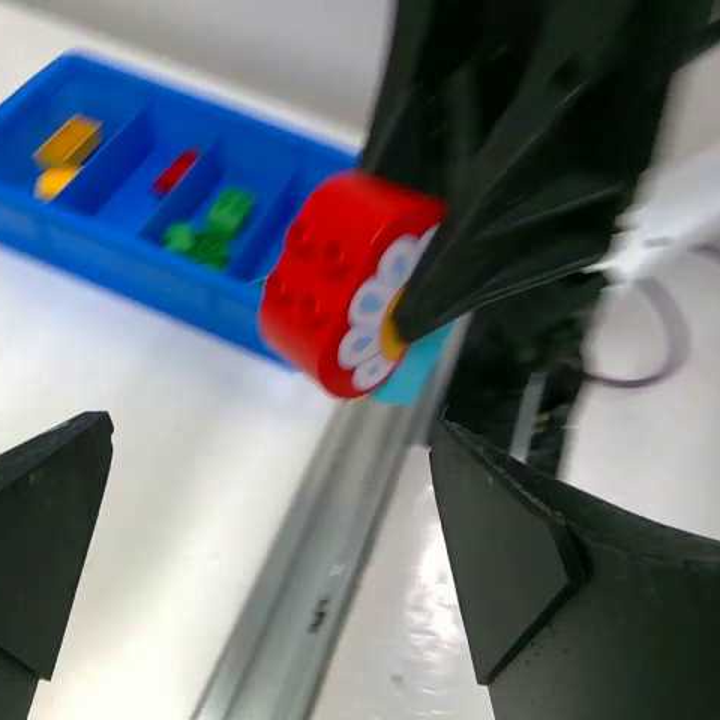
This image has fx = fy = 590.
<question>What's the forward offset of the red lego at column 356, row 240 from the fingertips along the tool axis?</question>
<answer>4.8 centimeters.</answer>
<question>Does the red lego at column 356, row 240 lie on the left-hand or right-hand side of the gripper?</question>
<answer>Right.</answer>
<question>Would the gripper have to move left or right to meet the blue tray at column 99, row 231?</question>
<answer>Left.</answer>
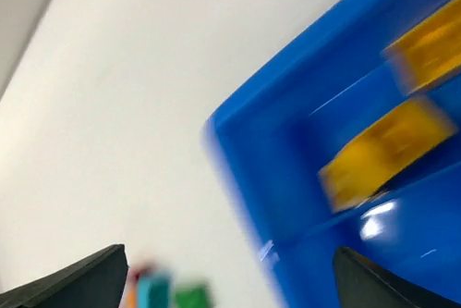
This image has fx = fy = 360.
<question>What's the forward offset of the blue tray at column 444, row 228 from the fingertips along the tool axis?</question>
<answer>5.6 centimeters.</answer>
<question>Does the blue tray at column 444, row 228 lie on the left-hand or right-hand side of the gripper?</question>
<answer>Right.</answer>
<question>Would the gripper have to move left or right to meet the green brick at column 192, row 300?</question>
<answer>Left.</answer>
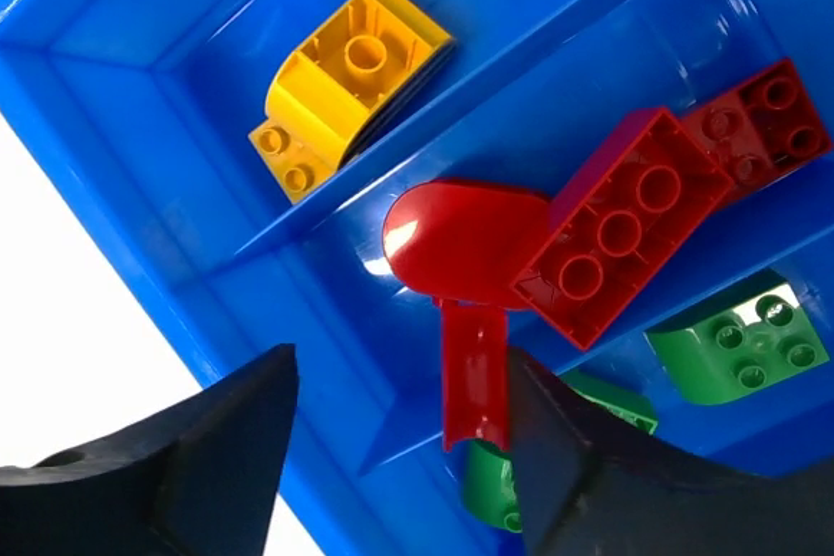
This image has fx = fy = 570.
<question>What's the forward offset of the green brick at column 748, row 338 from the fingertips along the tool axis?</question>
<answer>2.5 centimeters.</answer>
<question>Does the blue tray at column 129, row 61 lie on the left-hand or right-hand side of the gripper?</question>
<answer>Left.</answer>
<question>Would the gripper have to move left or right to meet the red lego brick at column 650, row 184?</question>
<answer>Right.</answer>
